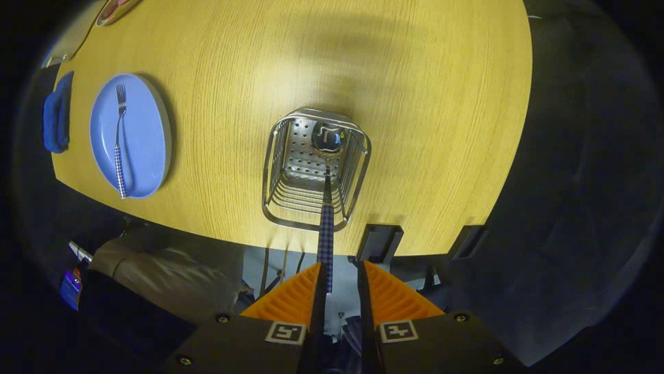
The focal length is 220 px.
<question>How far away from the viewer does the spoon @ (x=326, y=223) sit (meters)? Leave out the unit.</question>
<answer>0.179</answer>
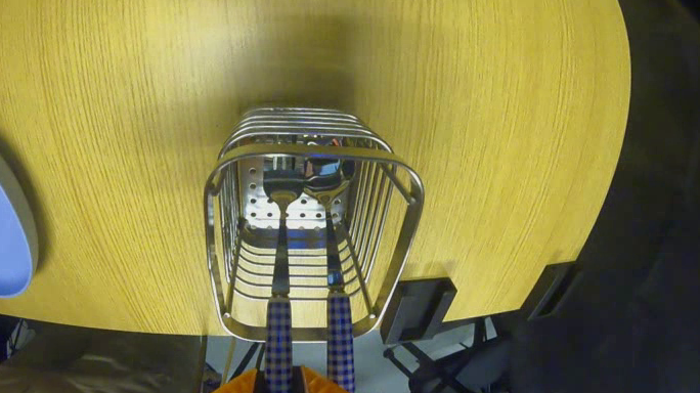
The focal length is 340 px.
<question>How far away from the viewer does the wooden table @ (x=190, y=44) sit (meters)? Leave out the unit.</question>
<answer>0.162</answer>
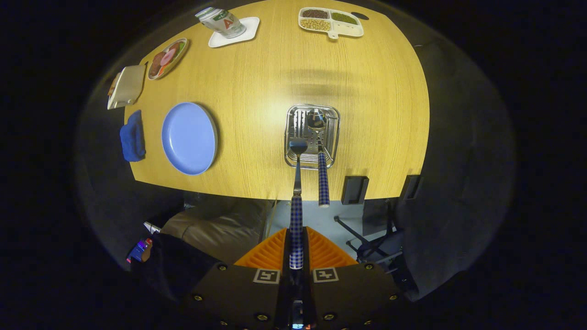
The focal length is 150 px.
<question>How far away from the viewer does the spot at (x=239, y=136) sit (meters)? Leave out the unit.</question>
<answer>0.310</answer>
